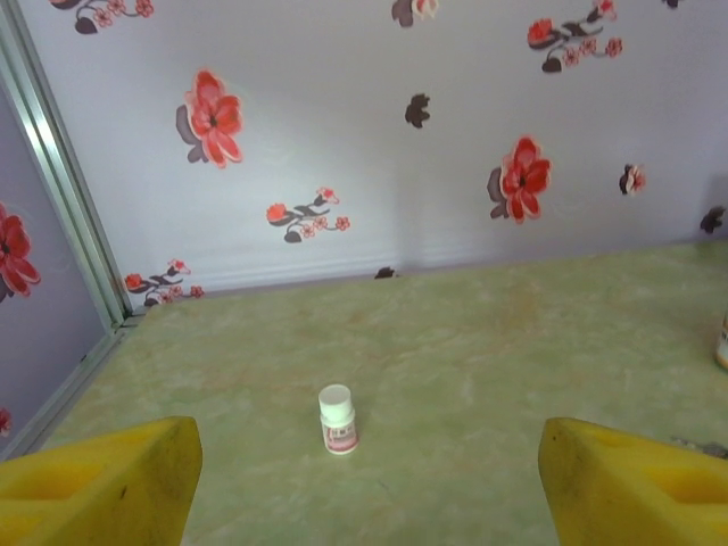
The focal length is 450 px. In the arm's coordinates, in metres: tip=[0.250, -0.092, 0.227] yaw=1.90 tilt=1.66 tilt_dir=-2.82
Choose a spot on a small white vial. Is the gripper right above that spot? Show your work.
Small white vial: at (337, 419)
Where the gripper would land: below the image
Error right in the image ≈ -0.039 m
Error up in the image ≈ 0.194 m
Image right, in the arm's axes = (cos(yaw), sin(yaw)) = (cos(1.90), sin(1.90)) = (-0.323, 0.946)
Image up, in the arm's axes = (-sin(yaw), cos(yaw)) = (-0.946, -0.323)
Move = error right × image right + error up × image up = -0.039 × (-0.323, 0.946) + 0.194 × (-0.946, -0.323) = (-0.171, -0.100) m
Goal = tip + move = (0.250, -0.092) + (-0.171, -0.100) = (0.079, -0.192) m
Length of the move = √((-0.171)² + (-0.100)²) = 0.198 m
Lined up (within 0.02 m)? 0.198 ≥ 0.02, so no
